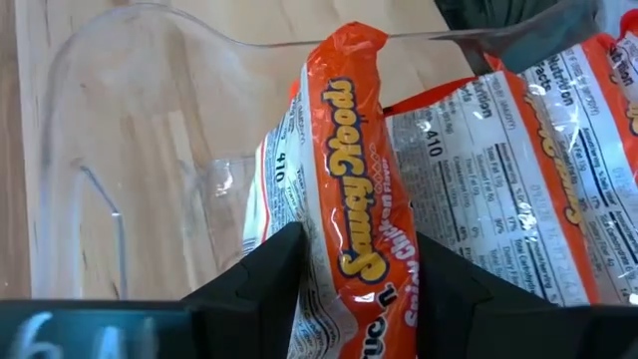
[INFO] vertical error from the gripper axis to the orange-red crinkly ramen packet at (x=355, y=215), wrist view (metres): up 0.021
[INFO] the orange-red crinkly ramen packet at (x=355, y=215) distance from lens (metres): 0.077
